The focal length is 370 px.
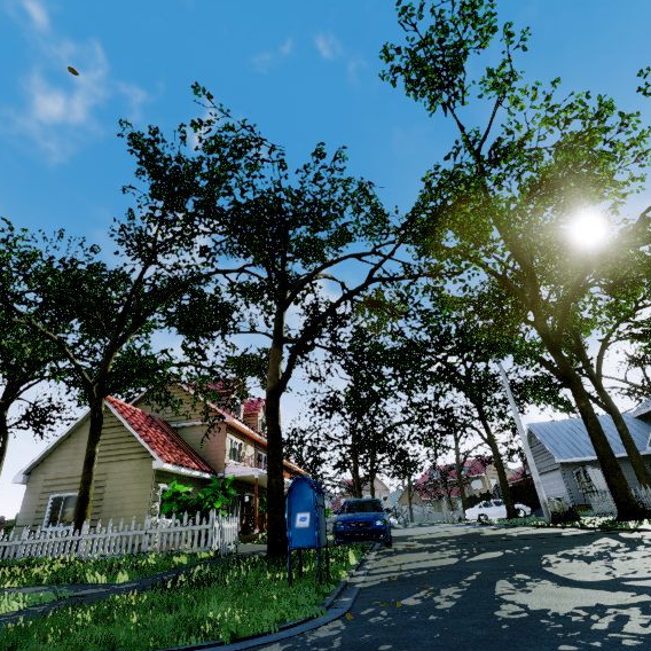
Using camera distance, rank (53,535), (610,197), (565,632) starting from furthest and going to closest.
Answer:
(610,197), (53,535), (565,632)

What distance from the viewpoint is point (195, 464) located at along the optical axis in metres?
17.8

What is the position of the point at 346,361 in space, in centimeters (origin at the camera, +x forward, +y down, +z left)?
(1015, 102, -58)

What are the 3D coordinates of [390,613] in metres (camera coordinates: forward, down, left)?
(3.01, 2.42, -0.54)

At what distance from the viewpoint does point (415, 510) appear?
65.2 m

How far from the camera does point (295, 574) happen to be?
5.15 m

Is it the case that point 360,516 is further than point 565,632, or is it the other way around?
point 360,516

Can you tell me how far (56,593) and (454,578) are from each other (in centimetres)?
547

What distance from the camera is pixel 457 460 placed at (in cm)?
4090

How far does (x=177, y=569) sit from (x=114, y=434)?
1040 cm

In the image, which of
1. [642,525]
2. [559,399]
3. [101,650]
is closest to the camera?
[101,650]

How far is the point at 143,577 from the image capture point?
7009 mm

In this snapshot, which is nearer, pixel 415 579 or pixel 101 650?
pixel 101 650

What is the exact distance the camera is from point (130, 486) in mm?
15096

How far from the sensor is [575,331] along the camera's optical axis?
19.5 metres

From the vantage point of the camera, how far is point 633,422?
28.0 m

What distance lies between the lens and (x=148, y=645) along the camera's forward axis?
2588 mm

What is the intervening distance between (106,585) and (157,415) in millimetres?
17010

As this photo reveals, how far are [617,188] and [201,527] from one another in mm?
19196

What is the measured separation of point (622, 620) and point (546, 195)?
15911mm

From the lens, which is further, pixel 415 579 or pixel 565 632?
pixel 415 579

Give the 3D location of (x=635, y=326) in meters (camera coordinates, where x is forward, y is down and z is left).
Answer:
(19.91, 0.07, -16.76)

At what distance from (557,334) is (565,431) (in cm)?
1831
